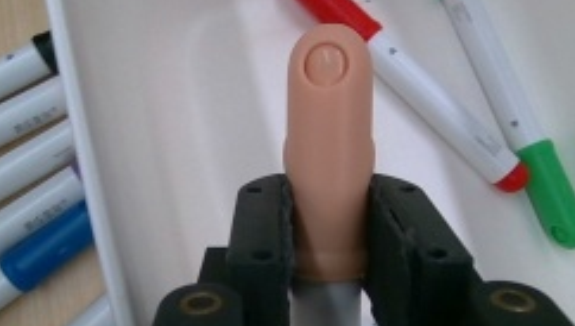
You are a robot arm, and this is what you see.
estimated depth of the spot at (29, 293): 200 mm
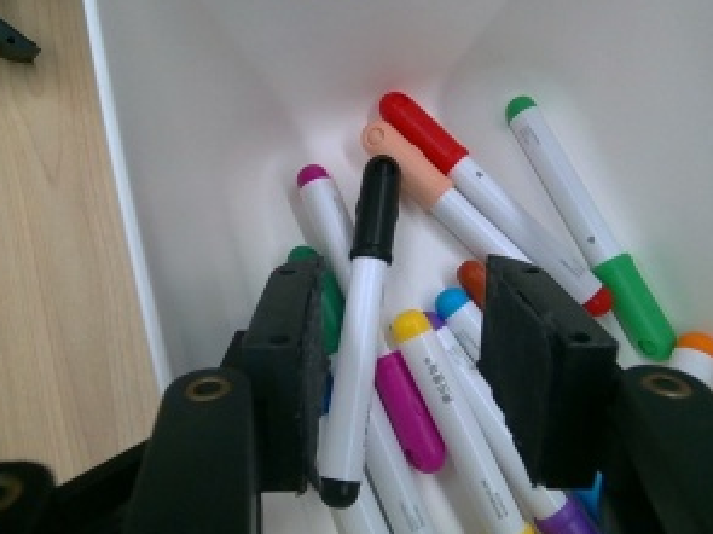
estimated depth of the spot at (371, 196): 209 mm
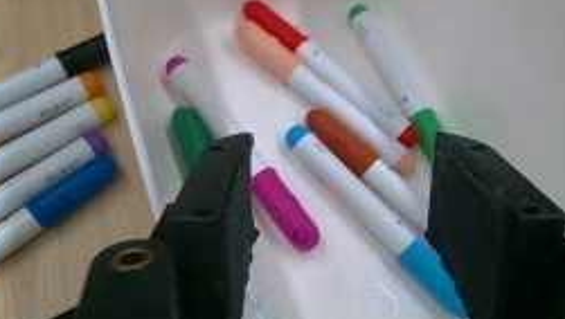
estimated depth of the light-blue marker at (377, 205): 258 mm
